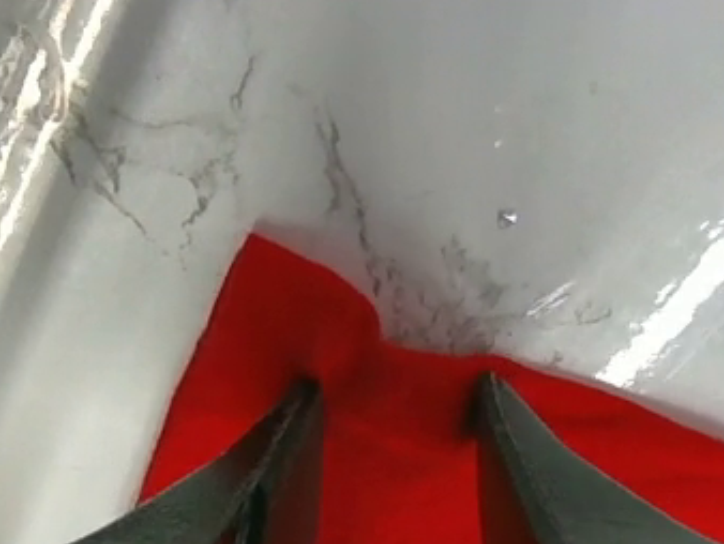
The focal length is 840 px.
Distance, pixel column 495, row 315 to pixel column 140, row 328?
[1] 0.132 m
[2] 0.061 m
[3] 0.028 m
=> 2
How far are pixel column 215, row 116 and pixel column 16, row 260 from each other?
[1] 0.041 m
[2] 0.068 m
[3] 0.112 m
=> 1
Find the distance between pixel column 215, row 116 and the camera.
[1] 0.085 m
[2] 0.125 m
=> 2
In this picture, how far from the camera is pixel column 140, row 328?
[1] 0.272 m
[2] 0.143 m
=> 2
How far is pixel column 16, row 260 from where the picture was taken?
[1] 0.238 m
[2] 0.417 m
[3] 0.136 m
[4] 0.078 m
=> 3
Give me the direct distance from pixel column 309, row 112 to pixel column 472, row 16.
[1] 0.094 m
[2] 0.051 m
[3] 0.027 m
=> 3
